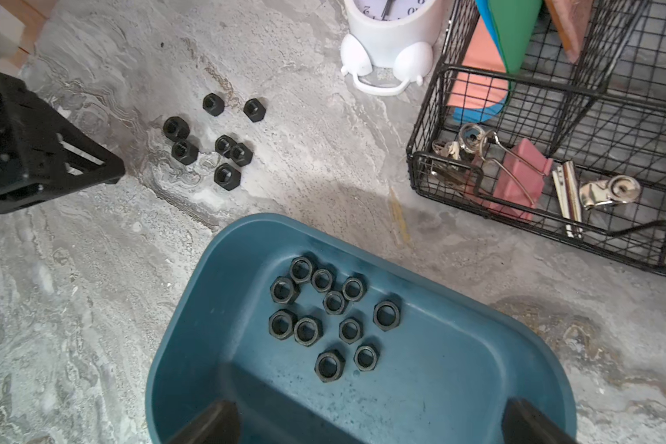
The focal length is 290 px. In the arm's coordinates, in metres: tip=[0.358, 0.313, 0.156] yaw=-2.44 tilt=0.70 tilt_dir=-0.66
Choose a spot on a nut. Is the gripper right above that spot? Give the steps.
Nut: pixel (330, 361)
Spot straight below the gripper: (406, 359)
Error right in the image ≈ -0.060 m
Error up in the image ≈ -0.003 m
Image right, in the arm's axes = (cos(yaw), sin(yaw)) = (cos(-2.44), sin(-2.44)) = (-0.764, -0.645)
Image up, in the arm's axes = (-sin(yaw), cos(yaw)) = (0.645, -0.764)
Move = error right × image right + error up × image up = -0.060 × (-0.764, -0.645) + (-0.003) × (0.645, -0.764) = (0.044, 0.041) m
Target = tip + move = (0.358, 0.313) + (0.044, 0.041) = (0.402, 0.354) m
Distance to move = √(0.044² + 0.041²) = 0.060 m
Lined up (within 0.02 m)? 0.060 ≥ 0.02, so no
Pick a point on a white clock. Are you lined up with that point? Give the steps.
White clock: pixel (391, 37)
Spot straight below the gripper: (406, 359)
Error right in the image ≈ -0.006 m
Error up in the image ≈ 0.244 m
Image right, in the arm's axes = (cos(yaw), sin(yaw)) = (cos(-2.44), sin(-2.44)) = (-0.764, -0.645)
Image up, in the arm's axes = (-sin(yaw), cos(yaw)) = (0.645, -0.764)
Move = error right × image right + error up × image up = -0.006 × (-0.764, -0.645) + 0.244 × (0.645, -0.764) = (0.162, -0.183) m
Target = tip + move = (0.358, 0.313) + (0.162, -0.183) = (0.520, 0.130) m
Distance to move = √(0.162² + (-0.183)²) = 0.244 m
Lined up (within 0.02 m)? 0.244 ≥ 0.02, so no
